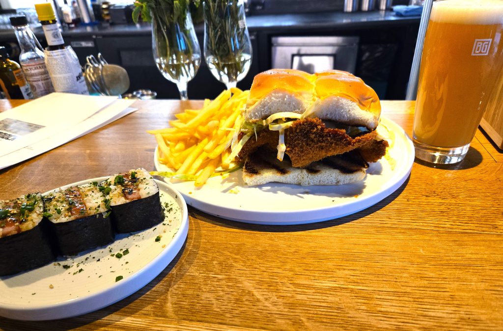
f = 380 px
Find the distance between the round white plate at column 302, row 197 and the camera. (Unit: millimeters)
=> 365 mm.
How much distance separates the camera from the sandwich, in millimeters?
=> 363 mm.
Distance of the pile of french fries at column 203, row 137 relative to the round white plate at column 302, row 197, in millimeters?
=> 150 mm.
Is it the pile of french fries or the brioche bun that's closer to the camera?
=> The brioche bun.
Depth reading at the stemmed glass at column 175, row 48, in millimeters?
=> 583 mm.
